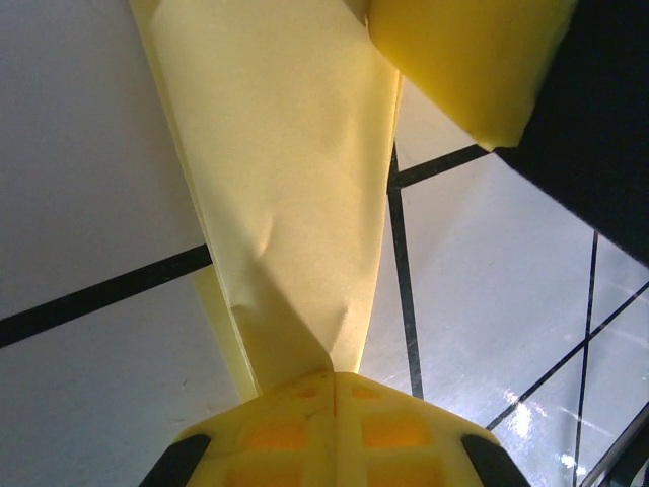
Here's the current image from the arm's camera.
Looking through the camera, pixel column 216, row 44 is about 6cm away.
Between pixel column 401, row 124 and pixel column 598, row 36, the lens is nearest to pixel column 598, row 36.
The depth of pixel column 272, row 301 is 8cm.
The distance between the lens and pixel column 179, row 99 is 6cm.
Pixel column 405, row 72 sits 7cm from the camera.
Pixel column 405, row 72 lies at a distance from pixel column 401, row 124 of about 2cm.
